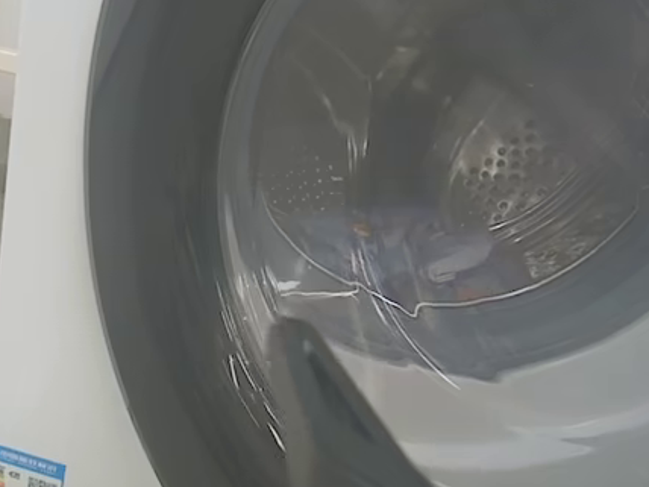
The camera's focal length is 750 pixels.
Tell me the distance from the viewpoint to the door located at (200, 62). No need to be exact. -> 43 centimetres
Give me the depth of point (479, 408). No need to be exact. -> 58 centimetres
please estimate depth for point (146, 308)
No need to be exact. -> 48 centimetres
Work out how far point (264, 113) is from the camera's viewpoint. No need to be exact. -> 47 centimetres
